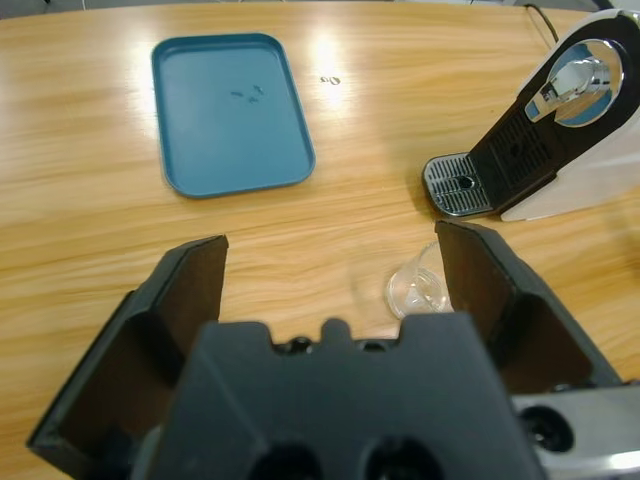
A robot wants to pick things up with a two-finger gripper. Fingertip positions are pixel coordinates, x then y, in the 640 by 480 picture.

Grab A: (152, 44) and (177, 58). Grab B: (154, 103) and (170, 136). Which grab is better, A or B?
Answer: A

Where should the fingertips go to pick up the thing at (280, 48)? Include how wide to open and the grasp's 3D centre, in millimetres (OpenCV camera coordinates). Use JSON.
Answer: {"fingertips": [[286, 105], [306, 103]], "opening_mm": 28, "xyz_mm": [-40, -204, 391]}

